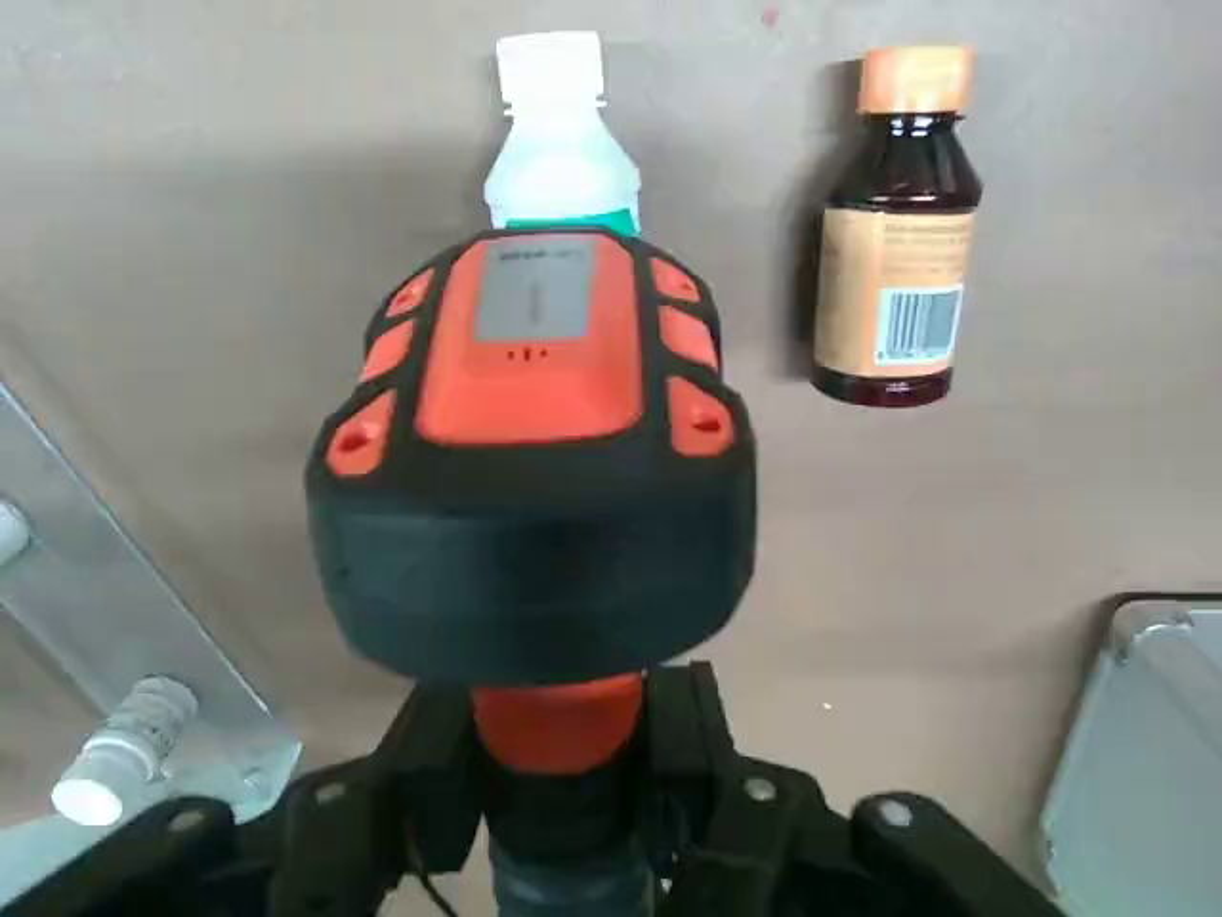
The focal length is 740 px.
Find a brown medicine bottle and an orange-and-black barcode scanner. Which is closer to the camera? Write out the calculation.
Brown medicine bottle: at (898, 218), depth ≈ 20.3 cm
Orange-and-black barcode scanner: at (531, 472), depth ≈ 7.8 cm
Depths: 7.8 < 20.3
Answer: orange-and-black barcode scanner
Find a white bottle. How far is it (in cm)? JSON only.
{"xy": [562, 170], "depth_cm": 20.0}
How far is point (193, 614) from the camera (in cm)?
32.3
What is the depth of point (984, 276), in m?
0.249
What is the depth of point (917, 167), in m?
0.201
